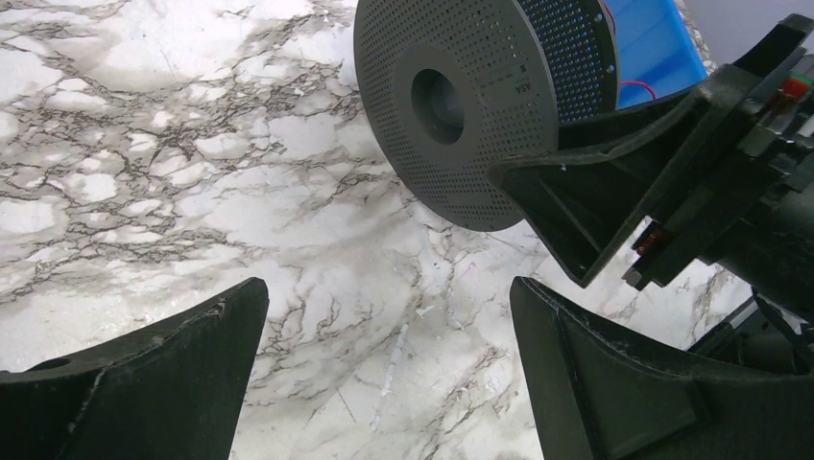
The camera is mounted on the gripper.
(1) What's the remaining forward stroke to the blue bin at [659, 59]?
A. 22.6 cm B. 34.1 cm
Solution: B
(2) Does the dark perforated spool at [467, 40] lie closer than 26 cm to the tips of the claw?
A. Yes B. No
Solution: A
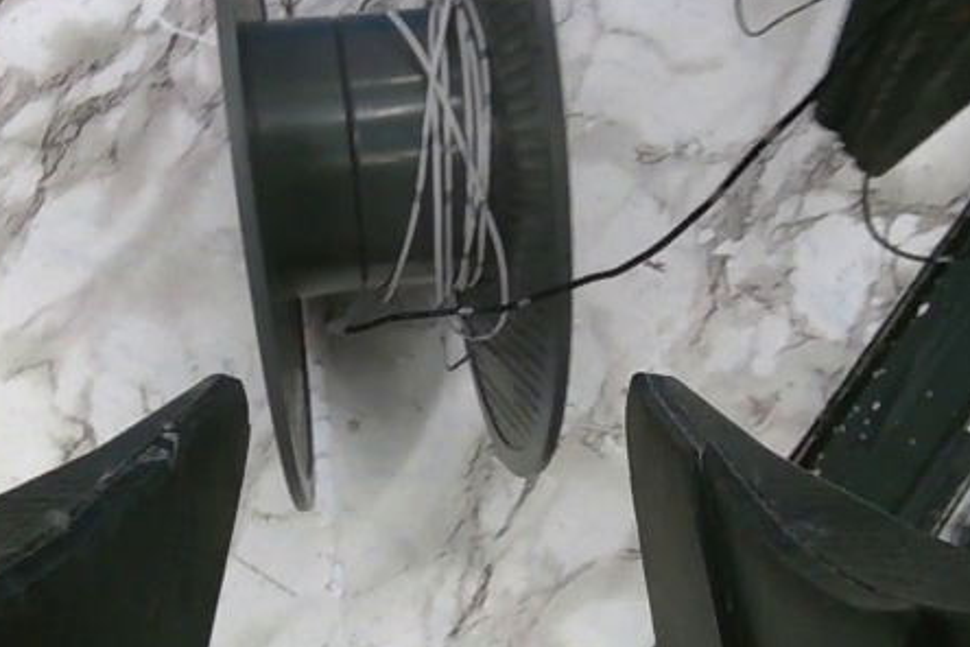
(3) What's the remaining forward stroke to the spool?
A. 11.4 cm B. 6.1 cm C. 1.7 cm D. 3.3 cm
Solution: A
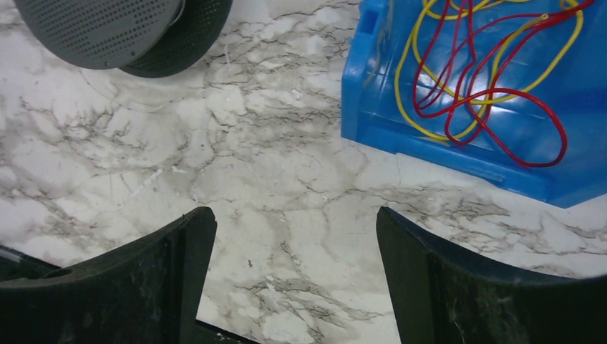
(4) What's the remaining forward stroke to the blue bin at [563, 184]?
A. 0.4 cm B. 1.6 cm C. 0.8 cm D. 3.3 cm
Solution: D
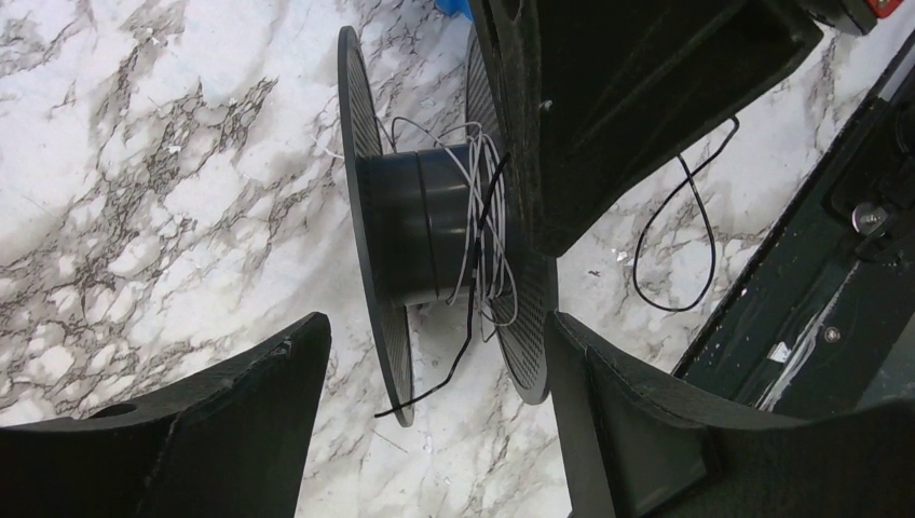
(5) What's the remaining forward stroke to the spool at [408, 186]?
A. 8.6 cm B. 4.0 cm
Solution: A
